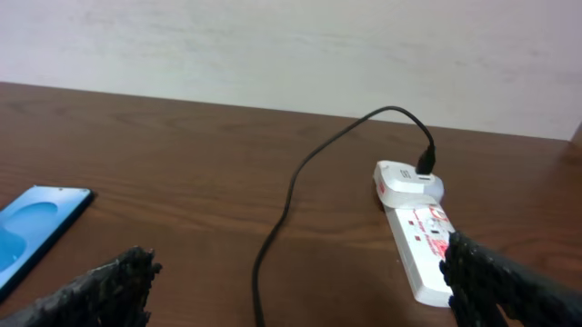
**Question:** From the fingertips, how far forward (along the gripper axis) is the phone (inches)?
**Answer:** Close to 7.1 inches.

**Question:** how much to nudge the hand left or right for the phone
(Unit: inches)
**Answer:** It comes to 10.2 inches left.

